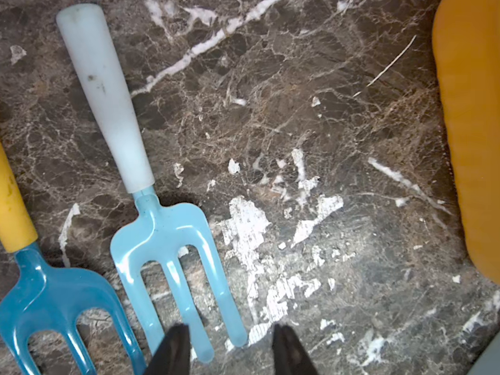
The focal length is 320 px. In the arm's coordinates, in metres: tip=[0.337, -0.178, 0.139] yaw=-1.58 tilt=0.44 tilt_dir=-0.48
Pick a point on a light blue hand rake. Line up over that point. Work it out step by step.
Light blue hand rake: at (169, 228)
Spot straight below the gripper: (193, 228)
Gap right in the image ≈ -0.015 m
Gap up in the image ≈ 0.002 m
Image right, in the arm's axes = (cos(yaw), sin(yaw)) = (cos(-1.58), sin(-1.58)) = (-0.009, -1.000)
Image up, in the arm's axes = (-sin(yaw), cos(yaw)) = (1.000, -0.009)
Move = gap right × image right + gap up × image up = -0.015 × (-0.009, -1.000) + 0.002 × (1.000, -0.009) = (0.002, 0.015) m
Target = tip + move = (0.337, -0.178) + (0.002, 0.015) = (0.339, -0.163) m
Distance to move = √(0.002² + 0.015²) = 0.015 m
Already lined up (within 0.02 m)? 0.015 < 0.02, so yes
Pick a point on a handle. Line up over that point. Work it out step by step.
Handle: at (83, 25)
Spot straight below the gripper: (193, 228)
Gap right in the image ≈ -0.058 m
Gap up in the image ≈ 0.112 m
Image right, in the arm's axes = (cos(yaw), sin(yaw)) = (cos(-1.58), sin(-1.58)) = (-0.009, -1.000)
Image up, in the arm's axes = (-sin(yaw), cos(yaw)) = (1.000, -0.009)
Move = gap right × image right + gap up × image up = -0.058 × (-0.009, -1.000) + 0.112 × (1.000, -0.009) = (0.113, 0.057) m
Target = tip + move = (0.337, -0.178) + (0.113, 0.057) = (0.450, -0.121) m
Distance to move = √(0.113² + 0.057²) = 0.127 m
Already lined up (within 0.02 m)? 0.127 ≥ 0.02, so no
